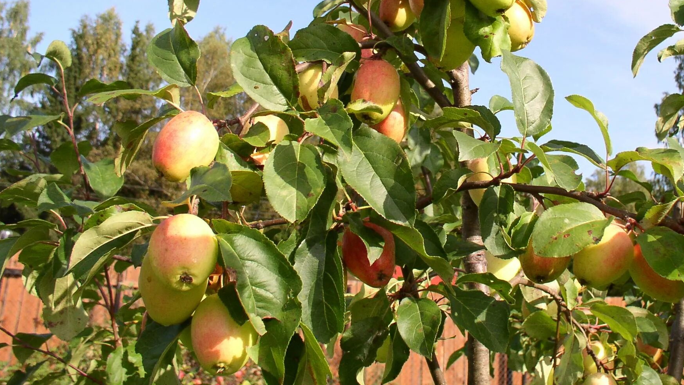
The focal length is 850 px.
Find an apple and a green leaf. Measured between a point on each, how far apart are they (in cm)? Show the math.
Apple: pixel (183, 252), depth ~ 64.6 cm
Green leaf: pixel (259, 273), depth ~ 64.6 cm
Gap in the image plane ~ 6.0 cm
Depth gap = 64.6 - 64.6 = 0.0 cm
Straight-line distance = sqrt(gap in the image plane**2 + depth gap**2) = sqrt(6.0**2 + 0.0**2) = 6.0 cm
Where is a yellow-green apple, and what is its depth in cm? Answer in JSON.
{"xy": [219, 338], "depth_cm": 68.7}
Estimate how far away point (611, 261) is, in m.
0.770
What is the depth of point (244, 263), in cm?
65.0
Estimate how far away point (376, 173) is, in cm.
71.0
